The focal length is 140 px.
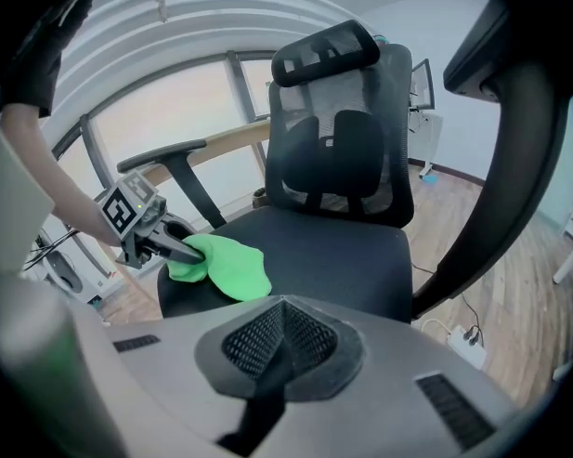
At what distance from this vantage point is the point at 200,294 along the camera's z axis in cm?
21.6

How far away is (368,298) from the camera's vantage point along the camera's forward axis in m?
0.170

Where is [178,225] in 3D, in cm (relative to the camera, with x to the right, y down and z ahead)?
(-22.4, -0.8, 25.0)

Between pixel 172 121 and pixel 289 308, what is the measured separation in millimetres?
1912

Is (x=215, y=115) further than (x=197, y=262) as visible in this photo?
Yes

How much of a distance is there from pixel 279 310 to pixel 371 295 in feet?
0.495

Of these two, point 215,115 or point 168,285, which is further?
point 215,115

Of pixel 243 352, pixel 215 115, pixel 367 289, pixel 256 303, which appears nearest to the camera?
pixel 243 352

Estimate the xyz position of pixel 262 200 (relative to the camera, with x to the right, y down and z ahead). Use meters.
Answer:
(-0.199, -0.239, 1.135)

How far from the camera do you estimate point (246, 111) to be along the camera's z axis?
1.293 m

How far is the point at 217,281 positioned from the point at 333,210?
0.321 meters

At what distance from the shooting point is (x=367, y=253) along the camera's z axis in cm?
22.6

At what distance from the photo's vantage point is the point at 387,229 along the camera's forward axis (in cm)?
25.7

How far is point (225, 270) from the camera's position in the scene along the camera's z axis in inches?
8.89

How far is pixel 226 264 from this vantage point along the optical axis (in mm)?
231

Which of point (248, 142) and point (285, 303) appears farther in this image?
point (248, 142)

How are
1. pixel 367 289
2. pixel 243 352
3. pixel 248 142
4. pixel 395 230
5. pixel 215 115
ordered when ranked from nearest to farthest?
pixel 243 352, pixel 367 289, pixel 395 230, pixel 248 142, pixel 215 115

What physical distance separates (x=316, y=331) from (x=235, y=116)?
1883 mm

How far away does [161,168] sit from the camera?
0.415 metres

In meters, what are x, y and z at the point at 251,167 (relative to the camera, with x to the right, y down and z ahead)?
(-0.445, -0.776, 1.659)

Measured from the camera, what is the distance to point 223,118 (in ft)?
4.037

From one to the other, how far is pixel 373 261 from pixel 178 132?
189.5 centimetres

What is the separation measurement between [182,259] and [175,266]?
0.126 feet
